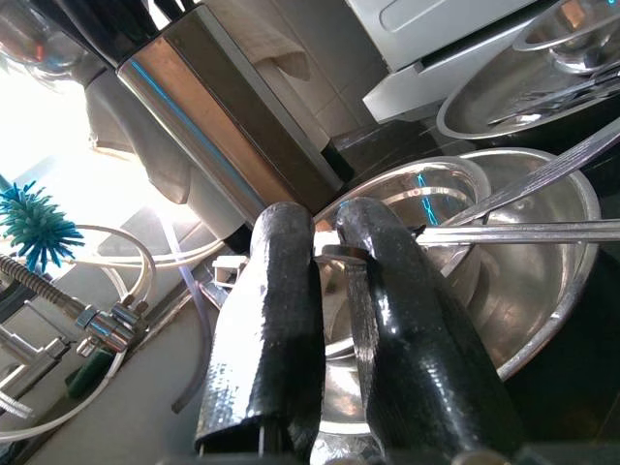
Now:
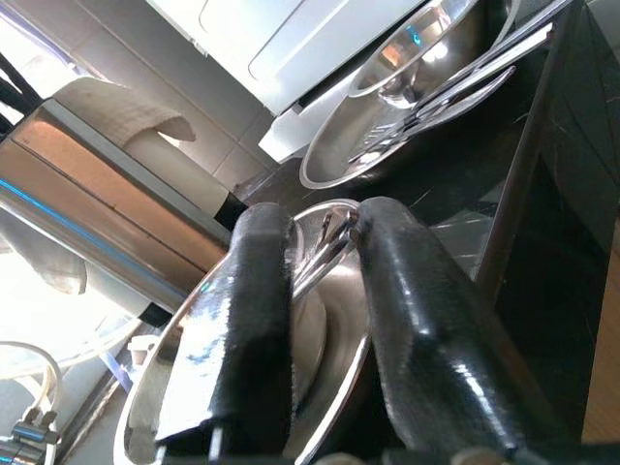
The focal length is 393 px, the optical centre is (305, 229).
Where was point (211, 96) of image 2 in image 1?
[324, 41]
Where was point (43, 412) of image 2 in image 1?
[138, 300]
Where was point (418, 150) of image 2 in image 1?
[604, 112]
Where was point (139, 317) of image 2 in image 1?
[224, 240]
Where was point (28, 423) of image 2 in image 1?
[125, 307]
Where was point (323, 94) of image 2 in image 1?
[453, 55]
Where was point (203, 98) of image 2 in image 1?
[316, 42]
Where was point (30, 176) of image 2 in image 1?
[171, 76]
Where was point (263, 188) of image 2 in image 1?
[365, 142]
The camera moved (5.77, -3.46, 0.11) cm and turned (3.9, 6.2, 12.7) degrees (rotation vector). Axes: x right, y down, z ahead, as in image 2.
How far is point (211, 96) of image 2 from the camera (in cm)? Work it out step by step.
Same point in image 1: (324, 41)
Lens distortion: small
Without the rotation = (324, 41) rotated by (-3.9, -6.2, -12.7) degrees = (244, 77)
Parallax in x = 244 - 211 = 33 px
Pixels from centre = 244 - 305 = -61 px
Depth = (focal length × move right - pixels from centre × move ahead) / parallax = (393 × 5.77 - (-61) × 0.11) / 33 = (2267.61 - (-6.71)) / 33 = 2274.32 / 33 = 68.9 cm
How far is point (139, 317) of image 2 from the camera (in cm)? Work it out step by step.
Same point in image 1: (224, 240)
Lens distortion: small
Without the rotation = (224, 240) rotated by (-3.9, -6.2, -12.7) degrees = (186, 290)
Parallax in x = 186 - 139 = 47 px
Pixels from centre = 186 - 305 = -119 px
Depth = (focal length × move right - pixels from centre × move ahead) / parallax = (393 × 5.77 - (-119) × 0.11) / 47 = (2267.61 - (-13.09)) / 47 = 2280.7 / 47 = 48.5 cm
